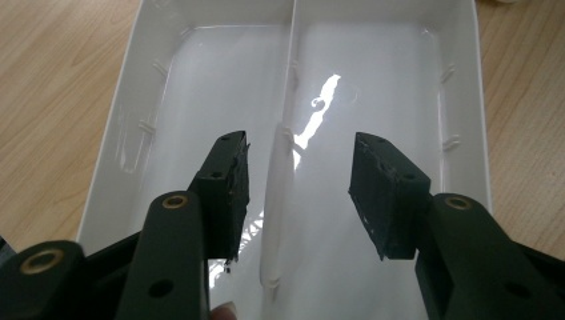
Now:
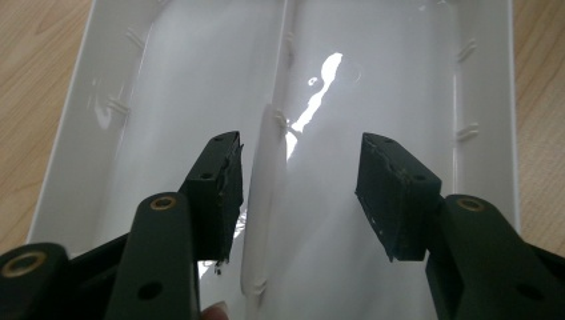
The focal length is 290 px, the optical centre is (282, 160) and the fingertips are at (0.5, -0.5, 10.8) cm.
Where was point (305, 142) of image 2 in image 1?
[310, 154]
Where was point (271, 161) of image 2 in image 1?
[282, 172]
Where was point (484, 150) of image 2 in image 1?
[465, 158]
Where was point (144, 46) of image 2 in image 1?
[167, 74]
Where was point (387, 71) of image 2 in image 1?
[379, 91]
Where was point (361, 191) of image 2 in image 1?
[354, 190]
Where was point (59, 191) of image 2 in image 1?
[99, 201]
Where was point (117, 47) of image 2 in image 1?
[146, 76]
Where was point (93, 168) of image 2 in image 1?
[126, 181]
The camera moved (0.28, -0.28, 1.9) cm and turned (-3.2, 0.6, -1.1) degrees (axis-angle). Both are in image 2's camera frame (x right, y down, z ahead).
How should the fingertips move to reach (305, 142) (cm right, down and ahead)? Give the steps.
Match in image 1: (310, 154)
Lens distortion: small
Corrected for the turn = (310, 154) rotated by (3.2, -0.6, 1.1) degrees = (307, 138)
Disparity in y = 138 − 142 = -4 px, too small to triangulate
Estimated depth ≈ 13.7 cm
Right of the camera = (x − centre x) × depth ÷ focal length = (305 − 282) × 13.7 ÷ 290 = 1.1 cm
Down from the camera = (y − centre y) × depth ÷ focal length = (142 − 160) × 13.7 ÷ 290 = -0.9 cm
Offset = (right, down, depth) − fingertips = (1.1, -0.9, 13.7) − (0.5, -0.5, 10.8) = (0.6, -0.4, 2.9) cm
Is that point where the fingertips would close? no
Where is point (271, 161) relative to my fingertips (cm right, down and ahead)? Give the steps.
Match in image 1: (282, 172)
Lens distortion: small
Corrected for the turn = (282, 172) rotated by (3.2, -0.6, 1.1) degrees = (279, 156)
Disparity in x = 279 − 271 = 8 px, too small to triangulate
Estimated depth ≈ 13.8 cm
Right of the camera = (x − centre x) × depth ÷ focal length = (271 − 282) × 13.8 ÷ 290 = -0.5 cm
Down from the camera = (y − centre y) × depth ÷ focal length = (161 − 160) × 13.8 ÷ 290 = 0.0 cm
Offset = (right, down, depth) − fingertips = (-0.5, 0.0, 13.8) − (0.5, -0.5, 10.8) = (-1.0, 0.5, 3.0) cm
Is that point where the fingertips would close? no
